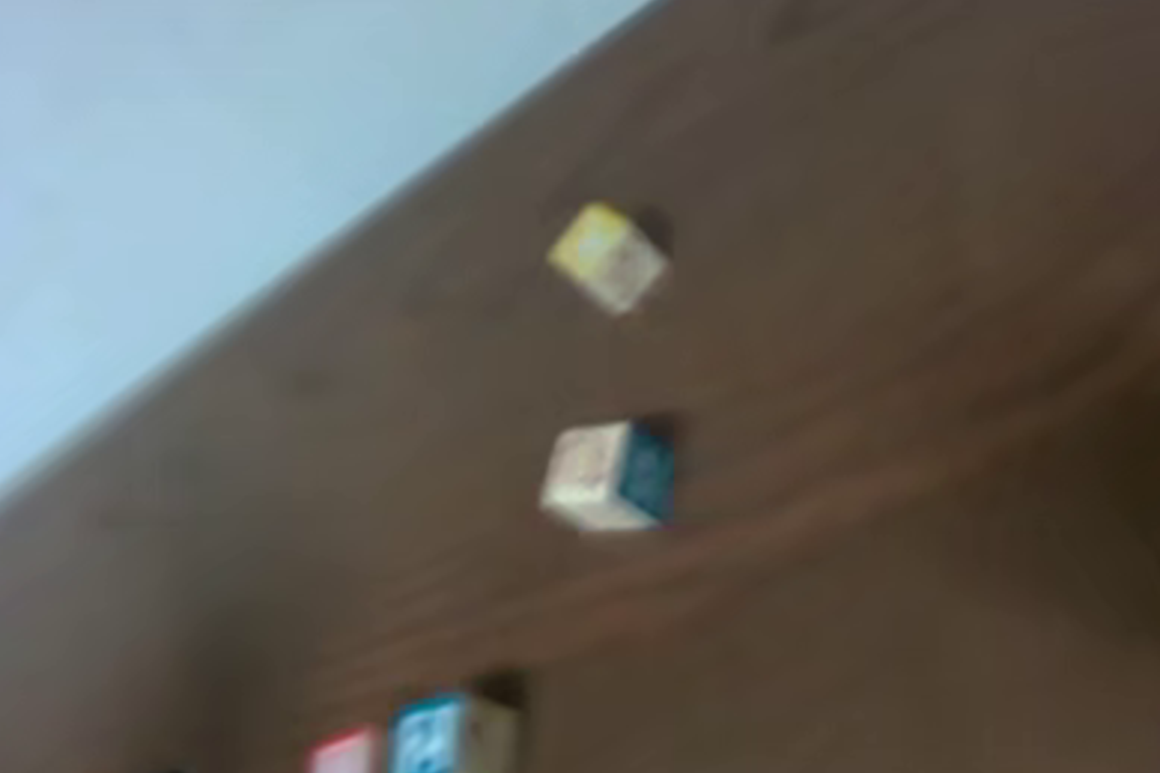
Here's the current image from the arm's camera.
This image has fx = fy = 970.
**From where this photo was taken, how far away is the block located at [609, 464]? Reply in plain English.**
Somewhere near 33.8 centimetres.

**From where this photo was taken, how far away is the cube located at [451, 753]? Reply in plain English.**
Somewhere near 32.7 centimetres.

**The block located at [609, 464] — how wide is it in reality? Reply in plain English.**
Something like 4.6 centimetres.

